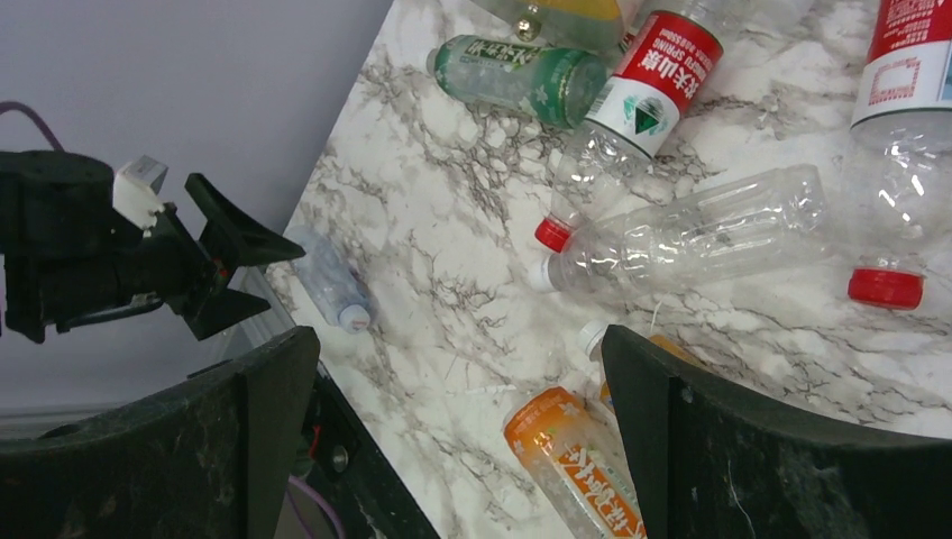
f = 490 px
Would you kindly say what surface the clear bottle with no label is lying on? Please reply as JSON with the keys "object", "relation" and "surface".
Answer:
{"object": "clear bottle with no label", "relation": "on", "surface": "white marble-patterned surface"}
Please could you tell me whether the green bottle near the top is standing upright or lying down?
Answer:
The green bottle is lying on its side.
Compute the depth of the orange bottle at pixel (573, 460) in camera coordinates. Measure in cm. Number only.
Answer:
34.4
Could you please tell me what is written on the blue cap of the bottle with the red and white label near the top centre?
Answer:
That bottle's cap is red, not blue.
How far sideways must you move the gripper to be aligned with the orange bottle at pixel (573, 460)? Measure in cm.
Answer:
7.3 right
